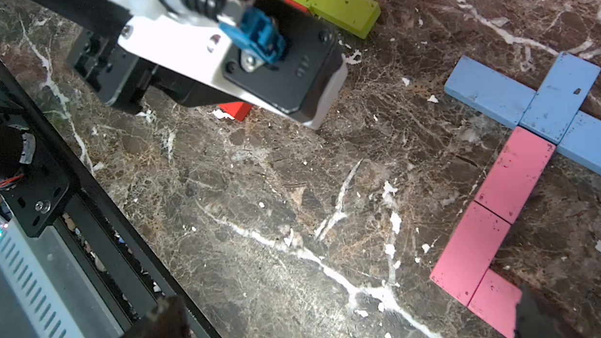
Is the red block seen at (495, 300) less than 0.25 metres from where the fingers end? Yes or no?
Yes.
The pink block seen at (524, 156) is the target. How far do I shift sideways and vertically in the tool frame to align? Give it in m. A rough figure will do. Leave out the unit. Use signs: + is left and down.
(-0.12, 0.03)
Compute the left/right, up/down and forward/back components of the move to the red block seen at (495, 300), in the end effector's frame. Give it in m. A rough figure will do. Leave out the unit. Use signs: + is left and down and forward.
(-0.10, 0.10, 0.08)
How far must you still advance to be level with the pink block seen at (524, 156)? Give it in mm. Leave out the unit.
136
